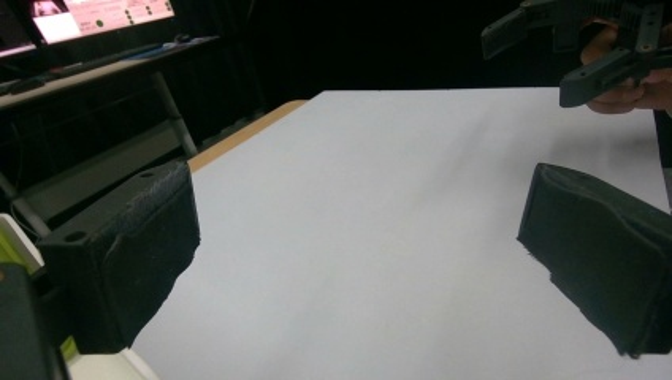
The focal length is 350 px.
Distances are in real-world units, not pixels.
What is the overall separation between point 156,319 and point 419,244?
21.5 centimetres

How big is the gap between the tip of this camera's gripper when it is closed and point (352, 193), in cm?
25.7

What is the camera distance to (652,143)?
0.337 m

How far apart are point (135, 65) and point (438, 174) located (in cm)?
115.8

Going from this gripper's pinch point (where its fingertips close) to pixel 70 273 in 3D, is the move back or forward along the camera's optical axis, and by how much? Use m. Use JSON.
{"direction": "back", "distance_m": 0.049}

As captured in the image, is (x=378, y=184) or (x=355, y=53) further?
(x=355, y=53)

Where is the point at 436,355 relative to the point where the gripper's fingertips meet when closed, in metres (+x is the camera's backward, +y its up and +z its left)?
(-0.092, -0.101, -0.054)

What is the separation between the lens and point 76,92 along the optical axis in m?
0.978

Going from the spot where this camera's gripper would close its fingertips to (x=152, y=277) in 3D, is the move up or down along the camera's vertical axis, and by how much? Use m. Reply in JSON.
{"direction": "down", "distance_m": 0.023}

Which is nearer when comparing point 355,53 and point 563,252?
point 563,252

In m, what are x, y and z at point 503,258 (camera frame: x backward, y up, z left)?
(-0.250, -0.050, -0.122)

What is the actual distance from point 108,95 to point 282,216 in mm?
1868

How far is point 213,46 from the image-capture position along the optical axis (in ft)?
4.288

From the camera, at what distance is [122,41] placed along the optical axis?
1.696 metres

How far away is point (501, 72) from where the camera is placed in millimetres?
1015

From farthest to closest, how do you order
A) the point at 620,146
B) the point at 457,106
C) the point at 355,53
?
1. the point at 355,53
2. the point at 457,106
3. the point at 620,146

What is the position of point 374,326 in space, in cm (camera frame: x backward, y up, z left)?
(-22.3, -8.9, -2.5)

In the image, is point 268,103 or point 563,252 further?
point 268,103

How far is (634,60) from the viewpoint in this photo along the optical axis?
0.218 m

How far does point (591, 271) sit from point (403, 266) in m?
0.197

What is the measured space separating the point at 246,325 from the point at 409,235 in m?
0.147

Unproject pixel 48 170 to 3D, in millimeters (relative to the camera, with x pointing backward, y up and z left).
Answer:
(-1615, 96, 1362)

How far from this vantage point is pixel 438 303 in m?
0.230

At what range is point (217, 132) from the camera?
2478 mm

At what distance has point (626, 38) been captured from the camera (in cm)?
23.3

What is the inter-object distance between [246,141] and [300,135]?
0.298ft

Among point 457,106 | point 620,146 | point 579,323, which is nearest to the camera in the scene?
point 579,323
